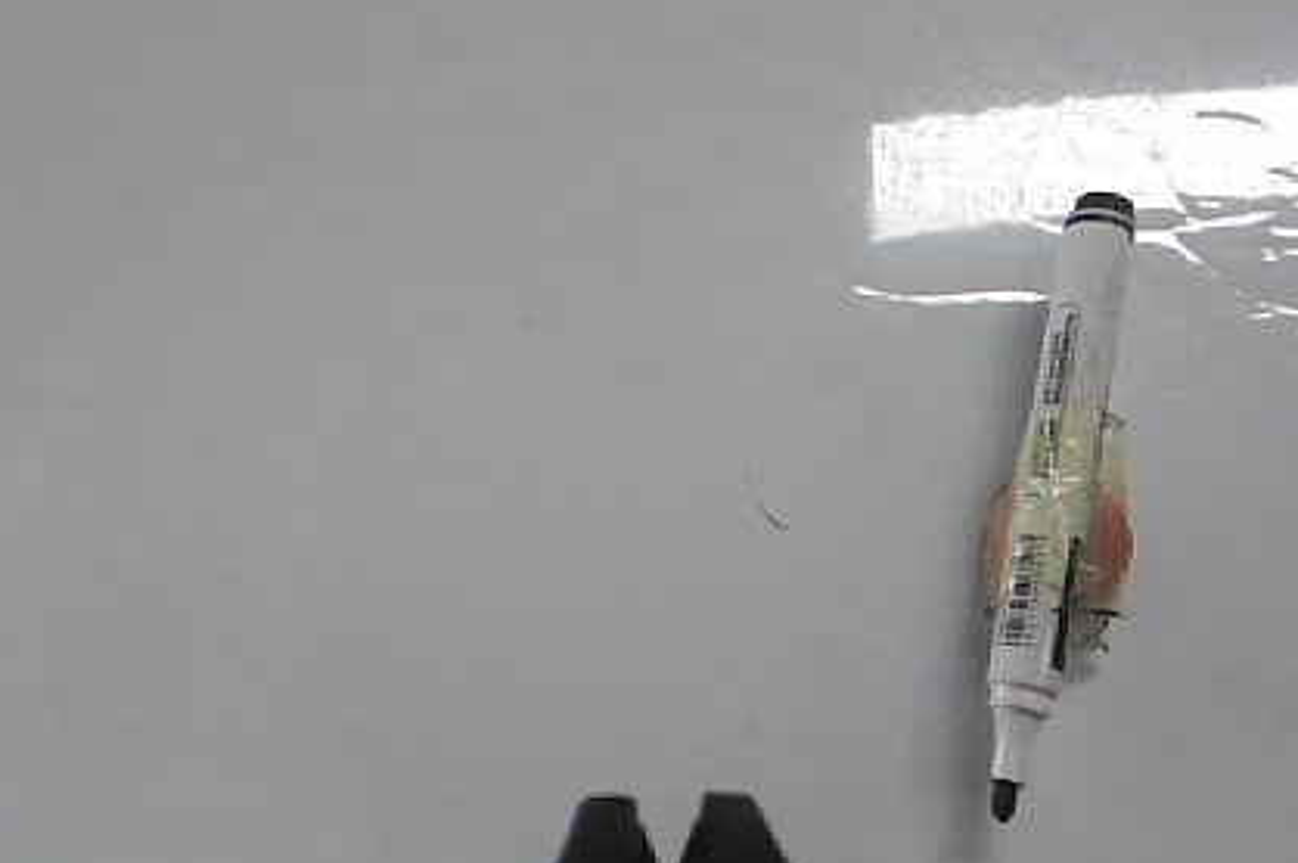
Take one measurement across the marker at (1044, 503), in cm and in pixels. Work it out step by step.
True span ≈ 13.2 cm
Opposite edges: (990, 790), (1104, 195)
Apparent span = √((1104 - 990)² + (790 - 195)²) = 606 px
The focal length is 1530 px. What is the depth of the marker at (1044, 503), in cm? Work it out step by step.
Depth = focal length · true span / apparent span = 1530 · 13.2 / 606 = 33.3 cm
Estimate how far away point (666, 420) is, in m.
0.358
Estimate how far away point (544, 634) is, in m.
0.342
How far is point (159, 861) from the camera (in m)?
0.330
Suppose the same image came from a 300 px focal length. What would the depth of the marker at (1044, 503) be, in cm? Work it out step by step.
Depth = focal length · true span / apparent span = 300 · 13.2 / 606 = 6.5 cm
